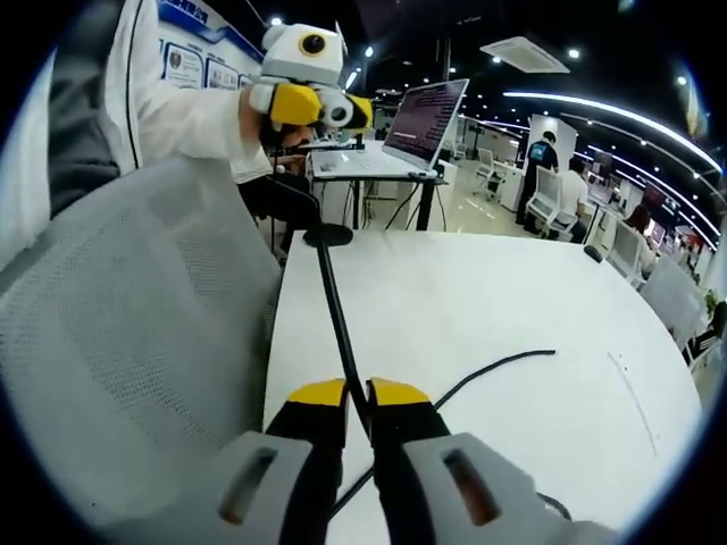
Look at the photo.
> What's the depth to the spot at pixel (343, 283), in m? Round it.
That's 0.38 m.
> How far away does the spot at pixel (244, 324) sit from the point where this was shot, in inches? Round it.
It's about 11 in away.
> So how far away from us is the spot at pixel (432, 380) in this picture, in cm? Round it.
Depth: 25 cm.
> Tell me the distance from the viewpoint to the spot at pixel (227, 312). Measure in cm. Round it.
Looks like 25 cm.
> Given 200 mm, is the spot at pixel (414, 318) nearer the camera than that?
No
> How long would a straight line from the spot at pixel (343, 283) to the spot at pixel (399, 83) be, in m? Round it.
Estimated: 5.53 m.
